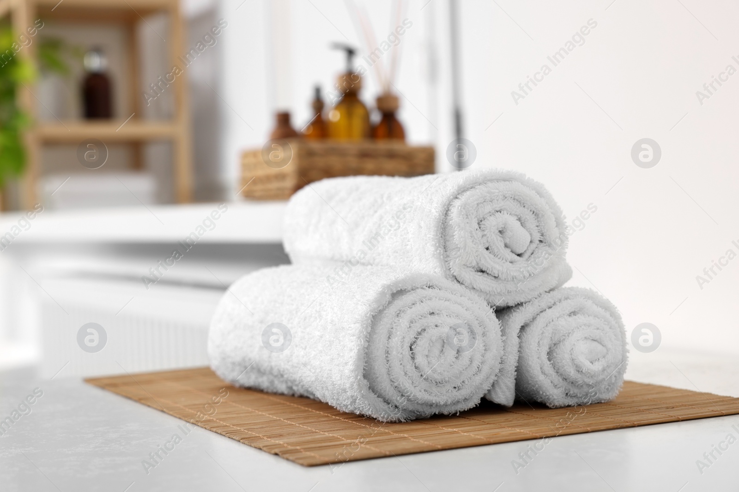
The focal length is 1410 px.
The maximum extent of the wicker basket at pixel <325, 163> is roughly 0.3 metres.
Of the dispenser pump at pixel <349, 73> and the amber glass bottle at pixel <96, 86>, the shallower in depth is the dispenser pump.
Of the dispenser pump at pixel <349, 73> and the amber glass bottle at pixel <96, 86>, the bigger one in real life is the amber glass bottle.
Of the wicker basket at pixel <325, 163> and the wooden shelf at pixel <105, 130>, the camera is farther from the wooden shelf.
